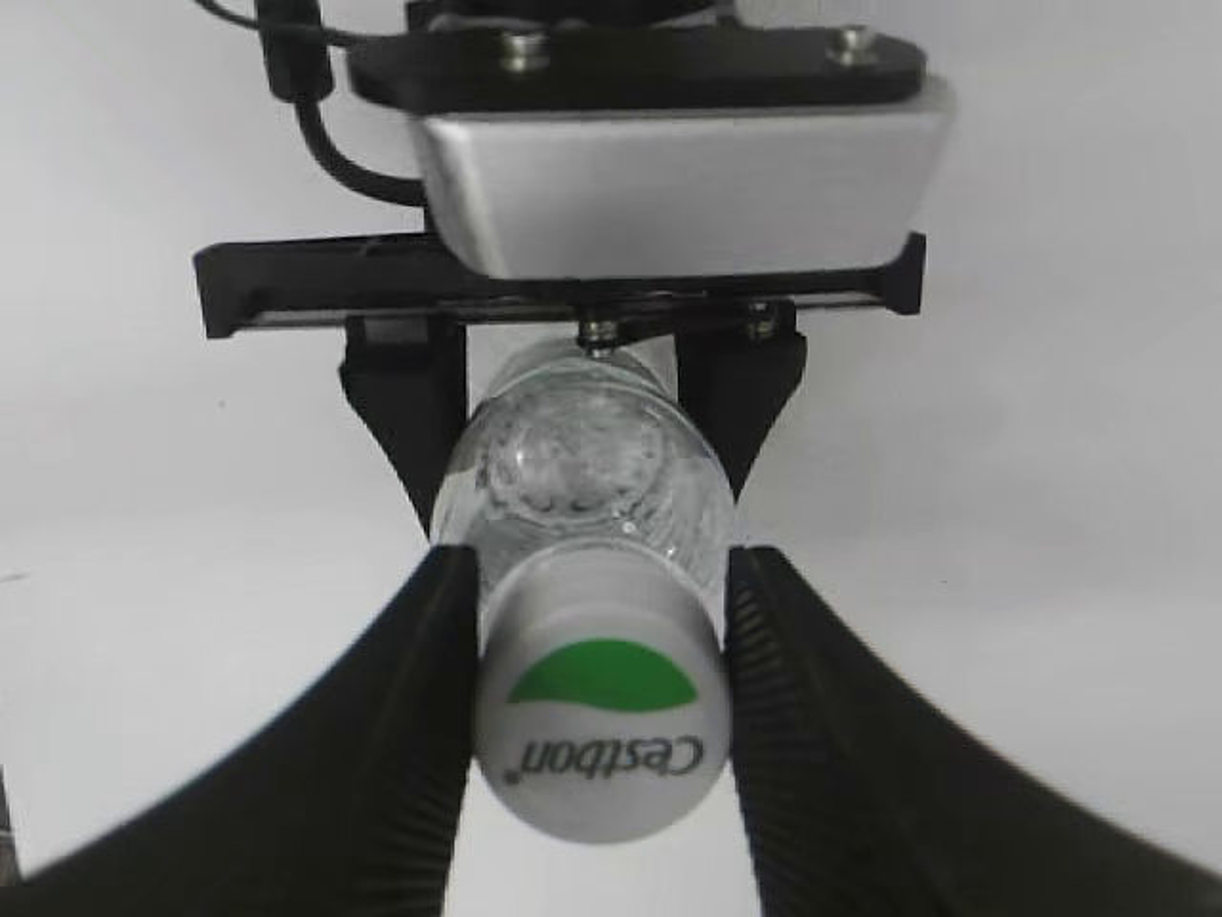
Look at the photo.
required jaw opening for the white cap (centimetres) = 2.7
